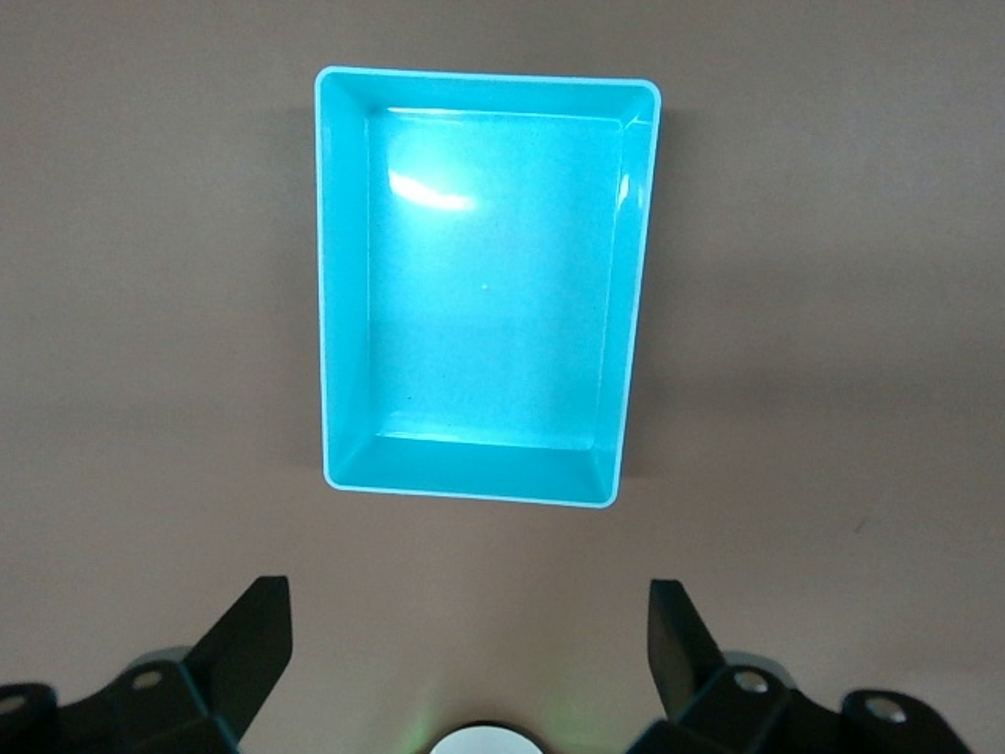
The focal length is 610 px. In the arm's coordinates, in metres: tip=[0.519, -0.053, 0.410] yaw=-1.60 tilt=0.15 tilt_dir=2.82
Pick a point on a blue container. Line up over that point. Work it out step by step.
Blue container: pixel (486, 283)
Where the gripper would land: (515, 347)
Offset right in the picture: about -0.027 m
Offset up in the picture: about 0.059 m
Picture right, in the arm's axes = (cos(yaw), sin(yaw)) = (cos(-1.60), sin(-1.60)) = (-0.029, -1.000)
Picture up, in the arm's axes = (-sin(yaw), cos(yaw)) = (1.000, -0.029)
Move = offset right * picture right + offset up * picture up = -0.027 * (-0.029, -1.000) + 0.059 * (1.000, -0.029) = (0.060, 0.025) m
Target = tip + move = (0.519, -0.053) + (0.060, 0.025) = (0.579, -0.028) m
Distance to move = sqrt(0.060^2 + 0.025^2) = 0.065 m
Lined up before the move (within 0.02 m)? 0.065 >= 0.02, so no
